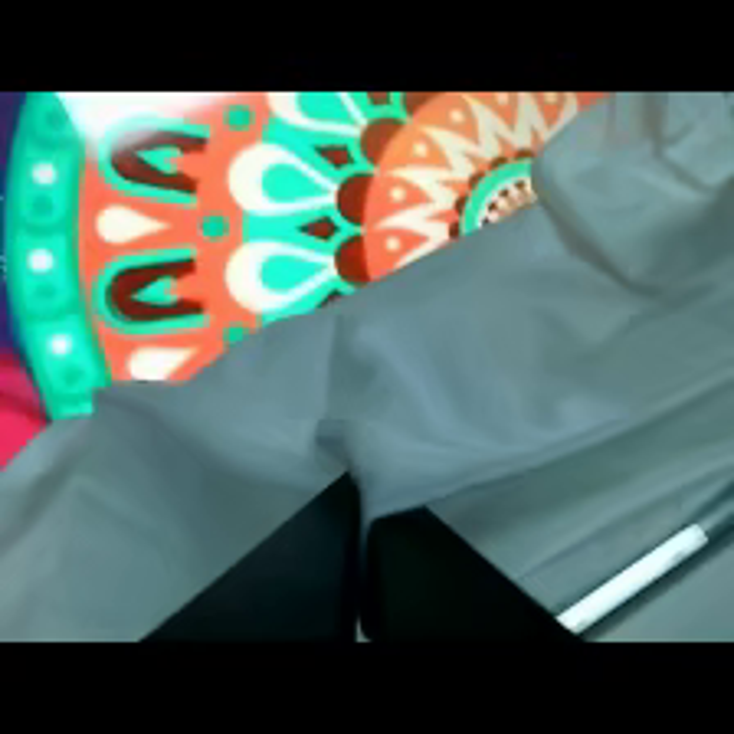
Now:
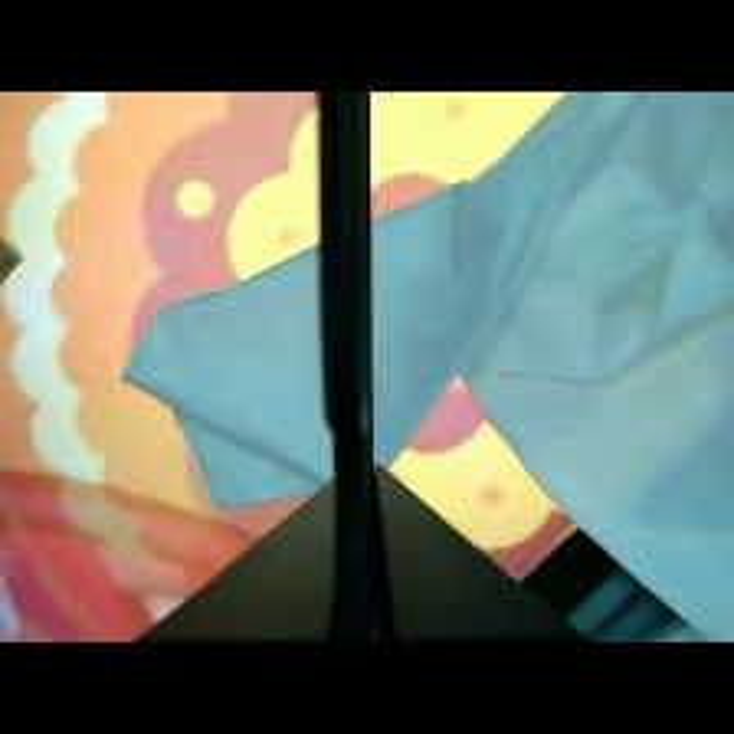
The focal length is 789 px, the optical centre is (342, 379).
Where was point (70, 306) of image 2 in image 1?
out of view
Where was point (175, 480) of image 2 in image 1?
out of view
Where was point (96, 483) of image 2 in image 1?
out of view
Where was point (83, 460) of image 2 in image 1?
out of view
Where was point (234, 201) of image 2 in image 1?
out of view
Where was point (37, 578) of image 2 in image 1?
out of view
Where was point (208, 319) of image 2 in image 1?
out of view
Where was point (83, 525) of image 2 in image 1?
out of view
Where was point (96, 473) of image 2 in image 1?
out of view
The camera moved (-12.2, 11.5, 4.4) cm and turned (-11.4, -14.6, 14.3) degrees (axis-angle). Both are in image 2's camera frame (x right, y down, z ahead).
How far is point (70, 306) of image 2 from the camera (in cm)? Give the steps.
Same point in image 1: out of view, so can't triangulate
Depth by eye ≈ 39.1 cm
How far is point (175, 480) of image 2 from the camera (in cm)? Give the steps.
Same point in image 1: out of view, so can't triangulate
Depth by eye ≈ 40.7 cm
